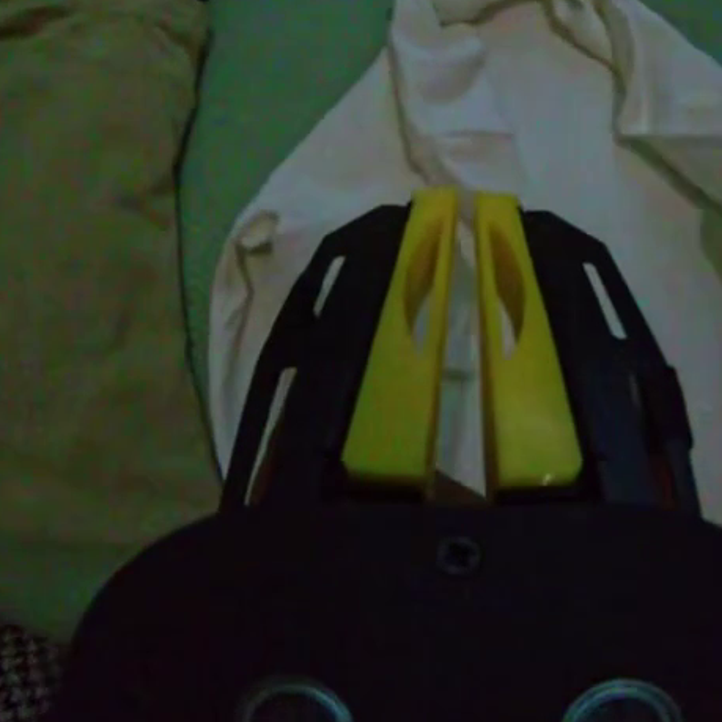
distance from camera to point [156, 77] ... 36 cm
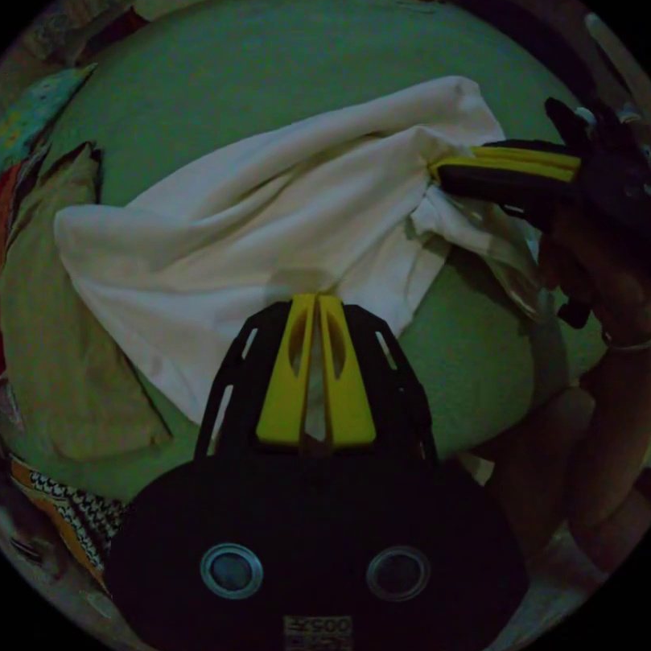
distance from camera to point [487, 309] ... 33 cm
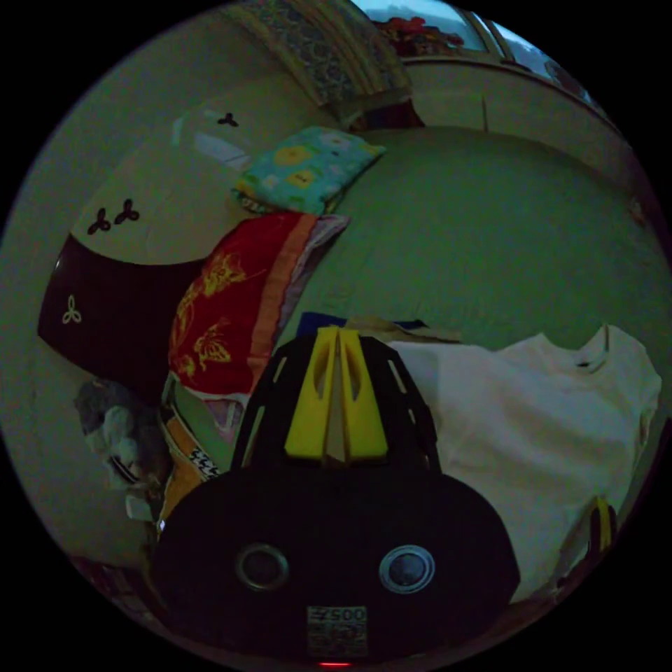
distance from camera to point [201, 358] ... 65 cm
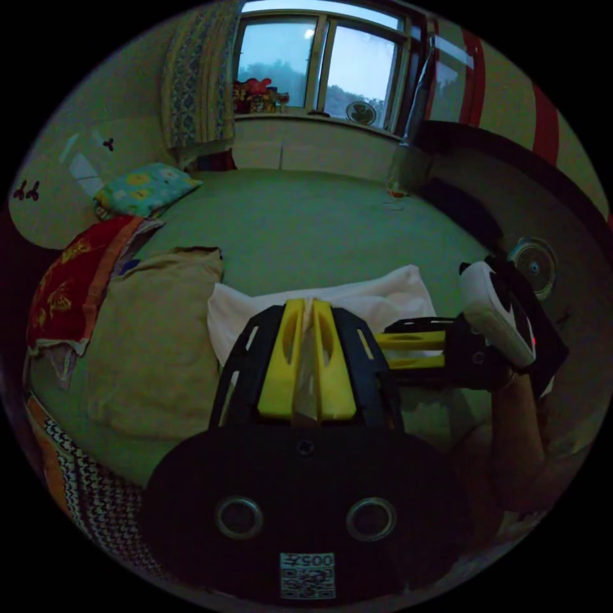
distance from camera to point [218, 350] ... 41 cm
